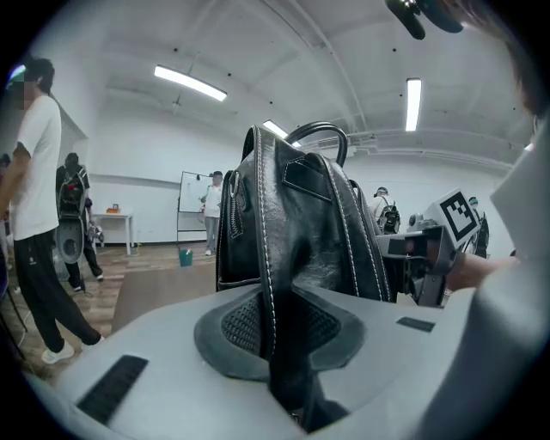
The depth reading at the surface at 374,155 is 2.9 meters.
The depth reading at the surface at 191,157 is 2.5 meters.
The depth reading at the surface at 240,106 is 2.3 meters.
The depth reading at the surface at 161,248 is 2.2 meters.
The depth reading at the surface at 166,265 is 1.7 meters.
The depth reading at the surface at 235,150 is 3.3 meters.
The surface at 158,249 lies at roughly 2.2 meters from the camera.
